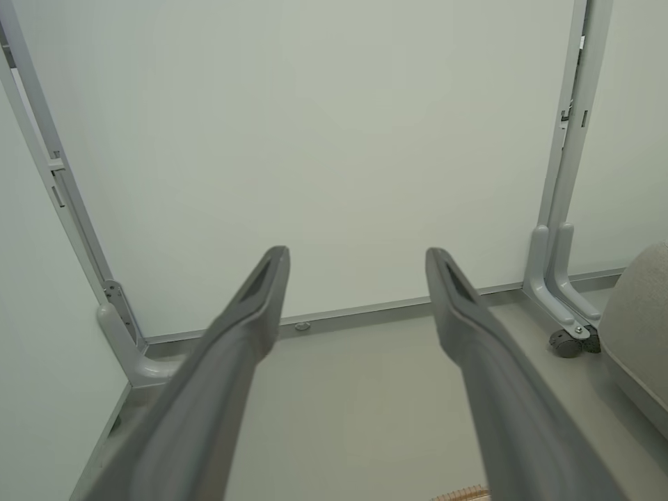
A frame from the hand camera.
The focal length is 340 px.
**Less than 100 centimeters between the lens and pixel <156, 147>? Answer yes or no.**
yes

**Less than 190 centimeters between the lens and pixel <633, 203>? Answer yes or no.**
yes

**Less than 100 centimeters between the lens and pixel <163, 76>? Answer yes or no.**
yes

**Less than 82 centimeters between the lens and pixel <664, 368>? Answer yes or no.**
yes

**Less than 30 centimeters between the lens and pixel <364, 234>? Answer yes or no.**
no

**Less than 30 centimeters between the lens and pixel <88, 56>? Answer yes or no.**
no

**What is the direct line distance between pixel <156, 147> and pixel <88, 56> in centimetres? Just the number.**
15.6

**Distance from pixel <633, 203> to pixel <364, 234> in centimetres? Just the number.**
64.3

